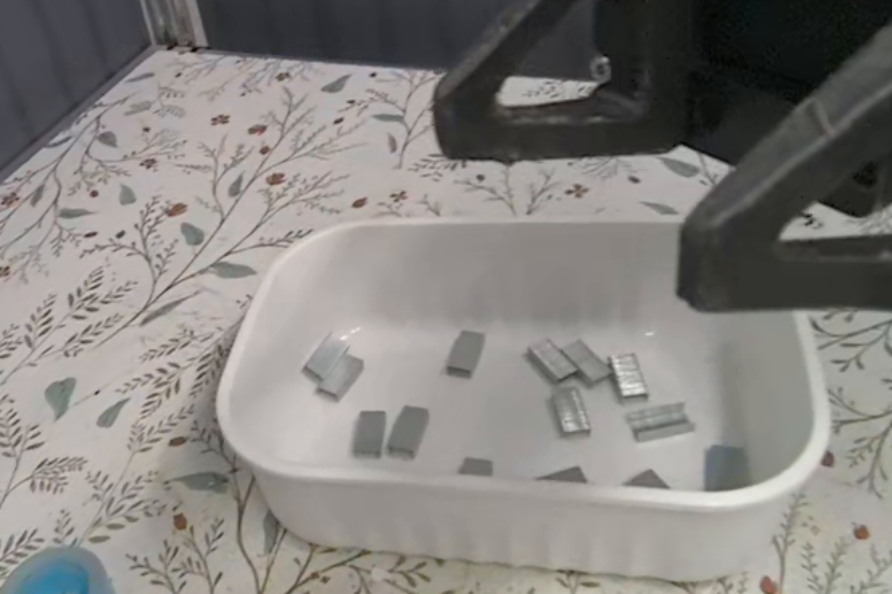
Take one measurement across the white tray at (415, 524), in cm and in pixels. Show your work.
Physical span ≈ 16.6 cm
Opposite edges: (508, 564), (541, 218)
Span in pixels = √((541 - 508)² + (564 - 218)²) = 348 px
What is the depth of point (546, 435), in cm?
43.3
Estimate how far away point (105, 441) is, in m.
0.488
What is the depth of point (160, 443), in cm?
48.1
